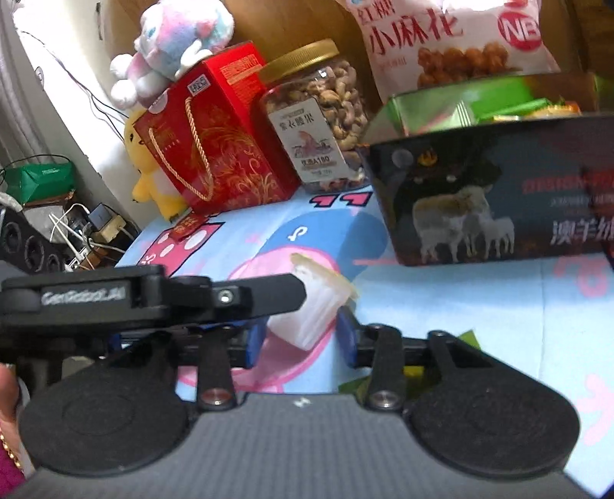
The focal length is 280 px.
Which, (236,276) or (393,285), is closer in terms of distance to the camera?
(393,285)

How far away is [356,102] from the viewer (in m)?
0.255

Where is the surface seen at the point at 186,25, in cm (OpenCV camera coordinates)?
(-13.1, -25.7, 24.0)

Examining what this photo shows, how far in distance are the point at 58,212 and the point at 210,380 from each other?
853mm

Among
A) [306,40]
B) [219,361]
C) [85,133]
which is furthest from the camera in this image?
[85,133]

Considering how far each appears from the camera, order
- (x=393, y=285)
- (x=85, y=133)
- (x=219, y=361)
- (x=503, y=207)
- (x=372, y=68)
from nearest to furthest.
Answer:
1. (x=219, y=361)
2. (x=503, y=207)
3. (x=393, y=285)
4. (x=372, y=68)
5. (x=85, y=133)

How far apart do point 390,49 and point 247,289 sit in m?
0.249

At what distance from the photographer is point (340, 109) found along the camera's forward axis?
9.58 inches

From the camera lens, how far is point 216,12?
0.845ft

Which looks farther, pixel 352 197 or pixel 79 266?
pixel 79 266

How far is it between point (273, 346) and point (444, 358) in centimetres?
12.2

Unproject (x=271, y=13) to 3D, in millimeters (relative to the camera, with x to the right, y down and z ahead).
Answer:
(-37, -306, 283)

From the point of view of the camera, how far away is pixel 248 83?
285 mm

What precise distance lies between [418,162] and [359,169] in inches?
6.02

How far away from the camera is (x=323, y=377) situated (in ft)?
0.456

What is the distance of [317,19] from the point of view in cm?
26.9

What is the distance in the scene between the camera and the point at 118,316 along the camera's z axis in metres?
0.073

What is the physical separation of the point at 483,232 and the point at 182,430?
0.155m

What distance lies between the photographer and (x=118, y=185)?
617mm

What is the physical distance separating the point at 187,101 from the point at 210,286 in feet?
0.877

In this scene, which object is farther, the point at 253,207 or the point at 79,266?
the point at 79,266

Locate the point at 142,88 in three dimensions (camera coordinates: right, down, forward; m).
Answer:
(-0.217, -0.217, 0.307)

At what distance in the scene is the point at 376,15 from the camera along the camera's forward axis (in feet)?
0.644
